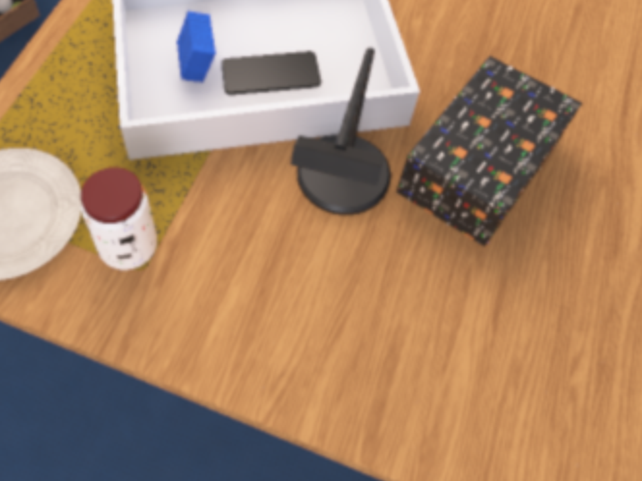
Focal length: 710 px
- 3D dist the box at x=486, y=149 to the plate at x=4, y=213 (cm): 62.9
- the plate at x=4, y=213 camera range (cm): 91.0
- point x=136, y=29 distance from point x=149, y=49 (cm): 4.8
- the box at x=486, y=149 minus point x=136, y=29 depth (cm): -16.5
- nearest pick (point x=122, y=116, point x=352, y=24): point x=122, y=116
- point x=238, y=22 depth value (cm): 110.2
